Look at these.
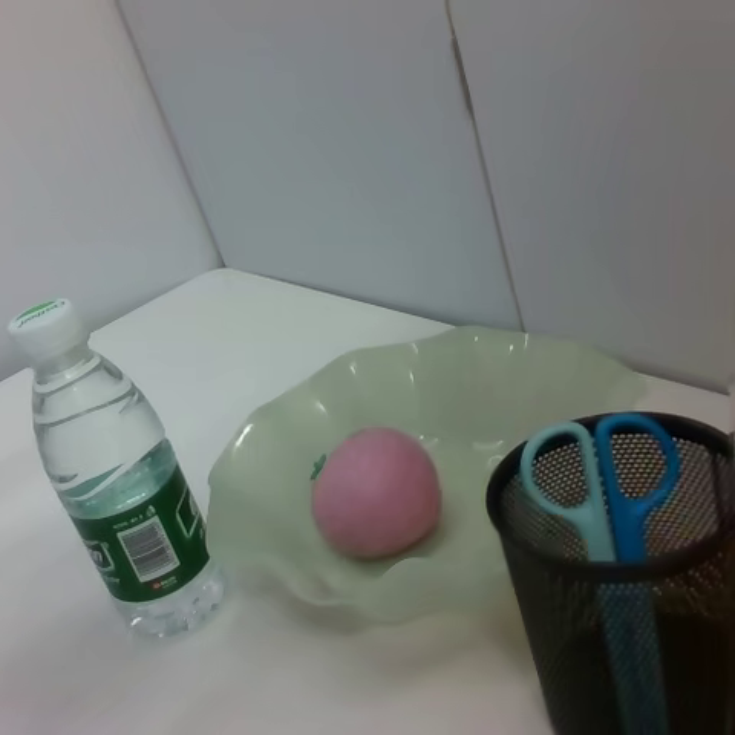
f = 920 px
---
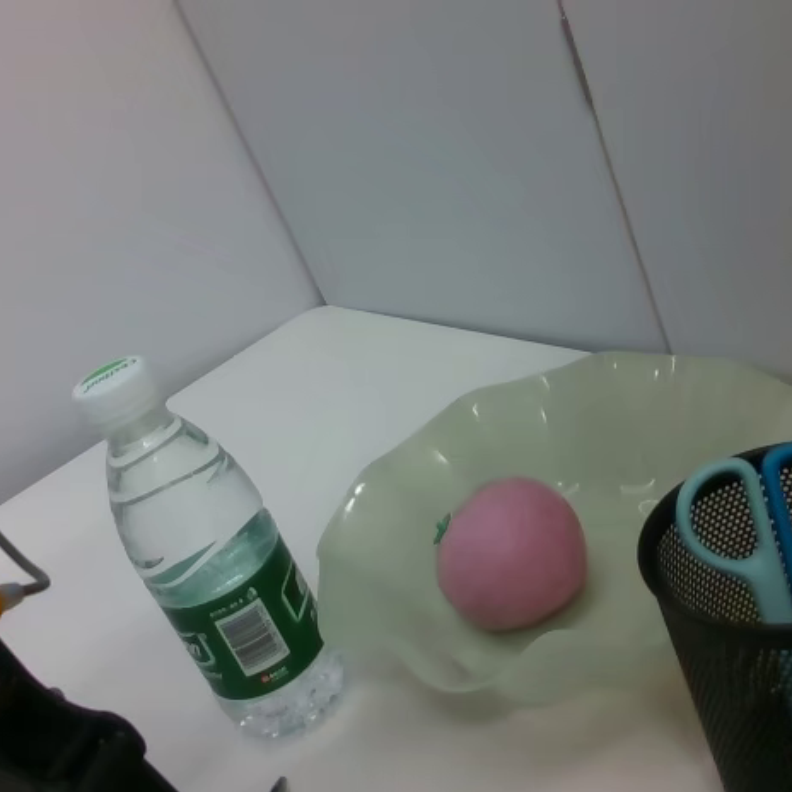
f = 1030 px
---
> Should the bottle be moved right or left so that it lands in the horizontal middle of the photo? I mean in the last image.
right
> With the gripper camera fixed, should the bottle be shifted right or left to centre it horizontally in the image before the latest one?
right
